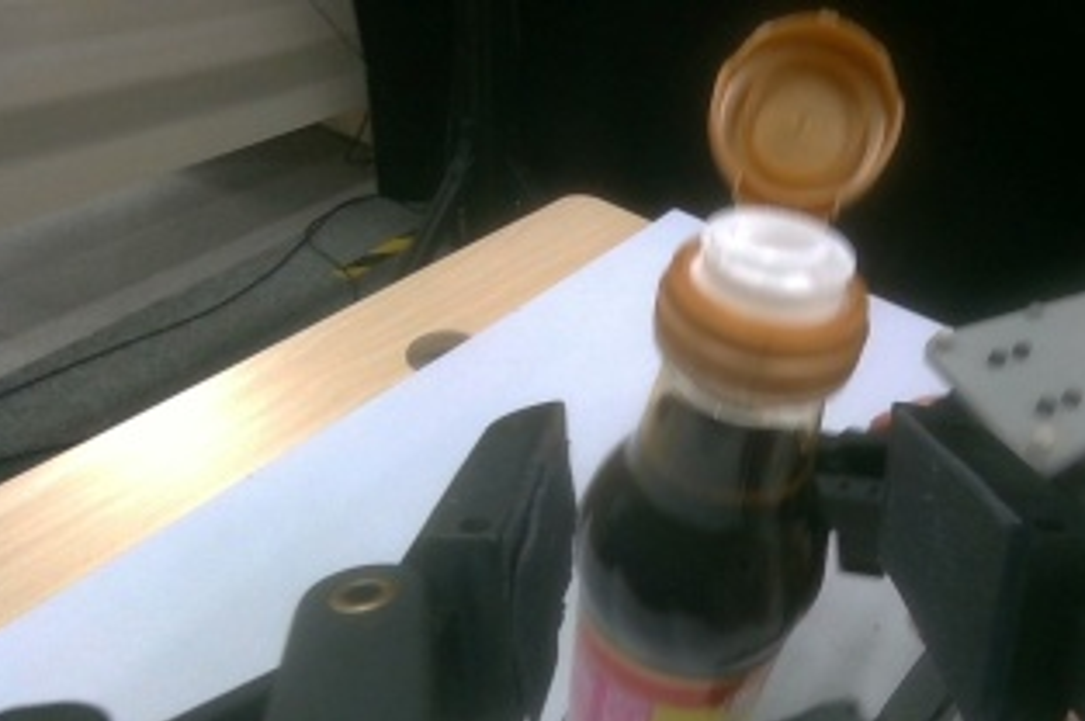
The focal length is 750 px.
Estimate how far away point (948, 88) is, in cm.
75.5
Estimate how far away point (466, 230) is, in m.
1.509
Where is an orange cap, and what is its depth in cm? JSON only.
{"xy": [805, 116], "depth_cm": 15.5}
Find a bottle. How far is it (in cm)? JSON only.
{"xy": [701, 539], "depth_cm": 16.7}
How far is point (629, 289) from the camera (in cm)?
54.8
